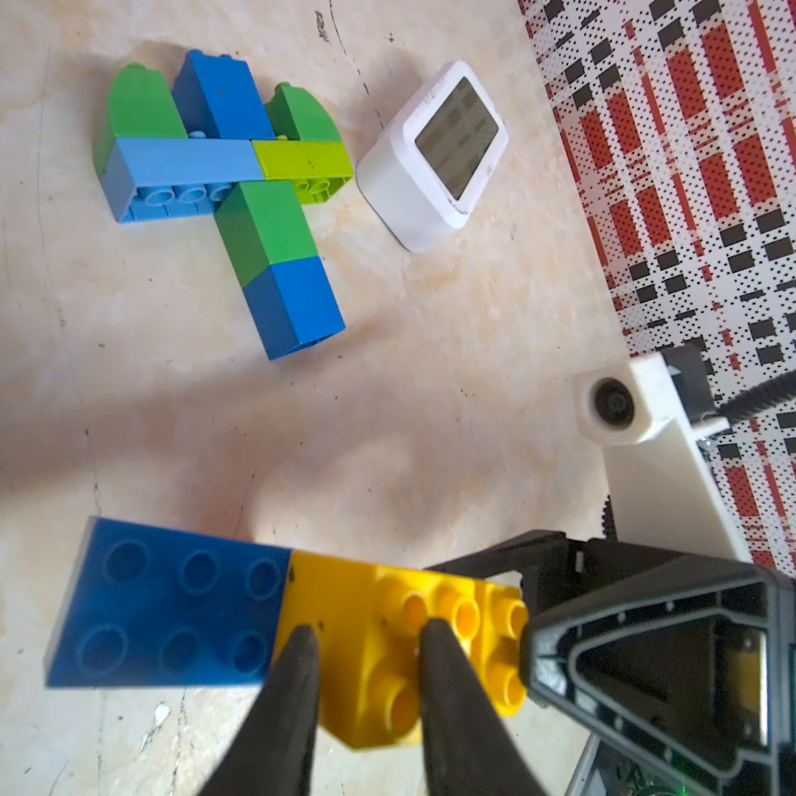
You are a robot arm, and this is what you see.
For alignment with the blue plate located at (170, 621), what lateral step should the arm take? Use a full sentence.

To be in line with the blue plate located at (170, 621), the fingertips should slide 1.7 in to the left.

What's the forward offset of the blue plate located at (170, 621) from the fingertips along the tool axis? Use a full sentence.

To be level with the blue plate located at (170, 621), the gripper must still advance 0.2 in.

